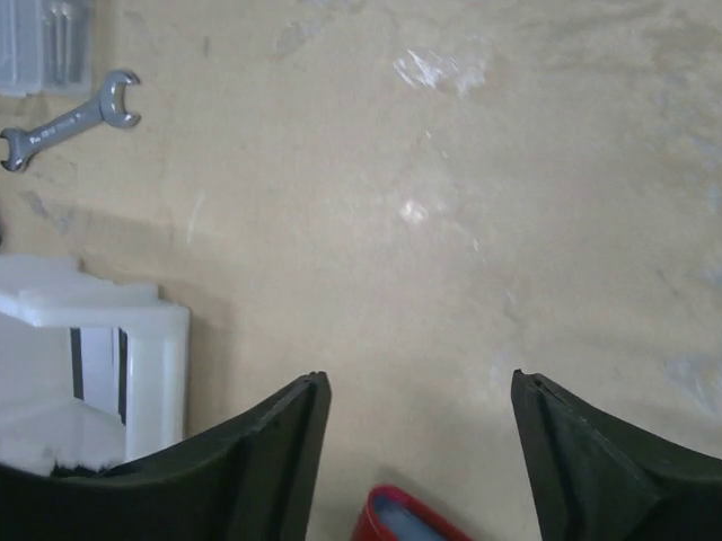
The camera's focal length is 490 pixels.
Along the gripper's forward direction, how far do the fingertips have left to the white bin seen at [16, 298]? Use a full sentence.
The forward distance from the fingertips along the gripper's pointing direction to the white bin is 0.097 m.
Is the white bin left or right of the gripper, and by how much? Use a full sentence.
The TCP must translate sideways to align with the white bin, by 0.211 m to the left.
